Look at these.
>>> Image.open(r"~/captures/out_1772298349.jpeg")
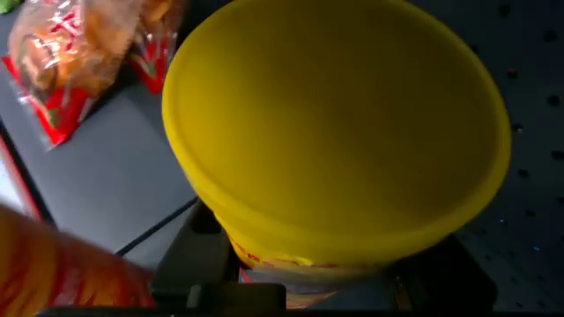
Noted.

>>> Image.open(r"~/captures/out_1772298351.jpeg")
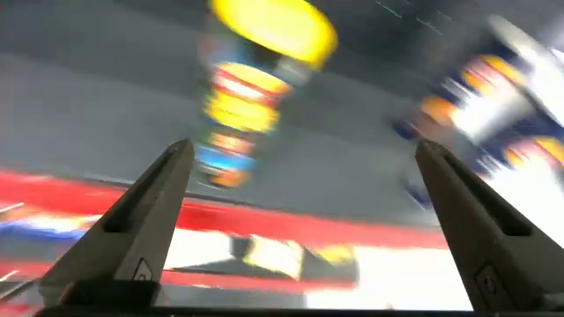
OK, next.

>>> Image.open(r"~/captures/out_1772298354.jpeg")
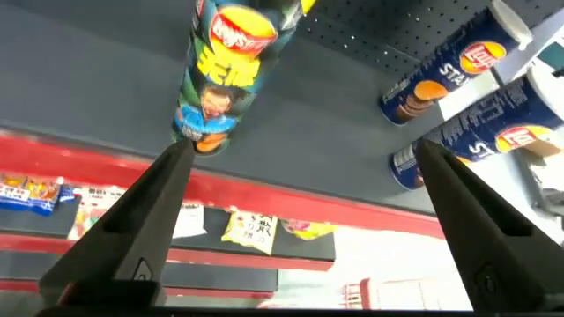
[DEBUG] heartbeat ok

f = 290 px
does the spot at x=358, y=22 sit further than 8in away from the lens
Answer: Yep
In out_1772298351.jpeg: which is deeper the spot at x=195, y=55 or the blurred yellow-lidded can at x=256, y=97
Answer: The spot at x=195, y=55 is farther.
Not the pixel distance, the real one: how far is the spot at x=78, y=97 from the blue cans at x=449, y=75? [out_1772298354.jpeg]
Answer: Around 18.6in.
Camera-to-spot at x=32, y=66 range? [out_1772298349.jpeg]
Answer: Roughly 12.2in from the viewpoint.
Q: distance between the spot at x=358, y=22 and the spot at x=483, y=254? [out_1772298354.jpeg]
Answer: roughly 18.9in
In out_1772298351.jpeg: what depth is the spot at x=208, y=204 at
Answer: Somewhere near 12.5in.
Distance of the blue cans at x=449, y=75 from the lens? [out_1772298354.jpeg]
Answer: 16.6in.
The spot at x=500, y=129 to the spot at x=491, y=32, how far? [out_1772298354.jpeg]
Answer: approx 5.1in
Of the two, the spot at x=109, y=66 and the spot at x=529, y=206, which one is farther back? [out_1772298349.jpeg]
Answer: It would be the spot at x=109, y=66.
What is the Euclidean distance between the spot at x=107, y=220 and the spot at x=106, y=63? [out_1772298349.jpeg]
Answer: Roughly 7.0in.
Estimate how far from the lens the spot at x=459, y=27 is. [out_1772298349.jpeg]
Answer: I'd estimate 7.1in.
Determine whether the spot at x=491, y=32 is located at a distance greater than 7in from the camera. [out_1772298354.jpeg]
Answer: Yep
